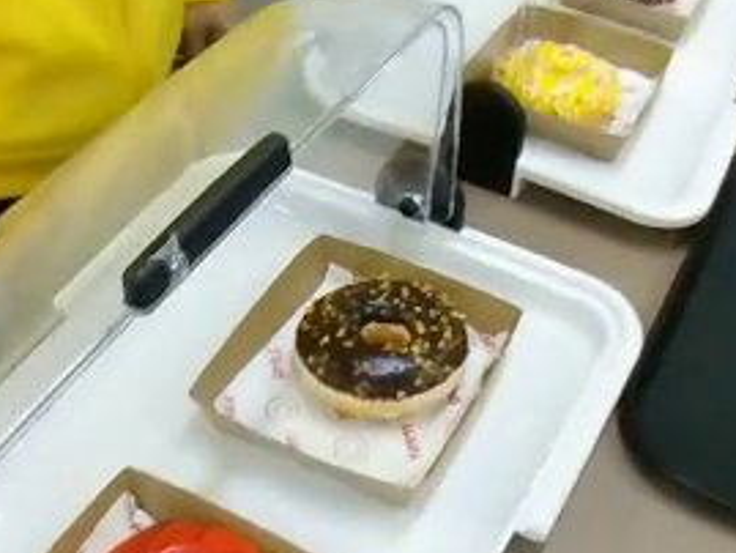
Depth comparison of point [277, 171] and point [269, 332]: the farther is point [269, 332].
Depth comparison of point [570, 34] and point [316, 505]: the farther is point [570, 34].
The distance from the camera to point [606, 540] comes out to 0.481 meters.
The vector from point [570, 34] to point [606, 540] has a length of 0.462 meters.
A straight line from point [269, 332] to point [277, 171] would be 0.201 meters long.
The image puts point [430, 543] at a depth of 0.469 meters.
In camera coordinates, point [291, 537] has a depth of 0.470 meters.
